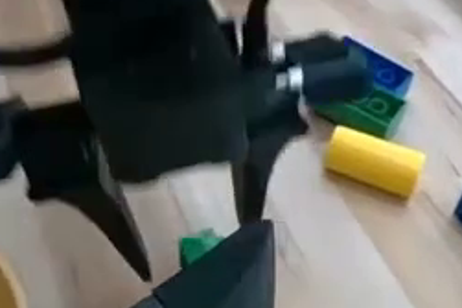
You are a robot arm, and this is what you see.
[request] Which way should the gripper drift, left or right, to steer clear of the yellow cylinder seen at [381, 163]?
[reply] left
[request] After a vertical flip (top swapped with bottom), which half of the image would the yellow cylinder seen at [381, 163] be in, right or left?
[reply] right
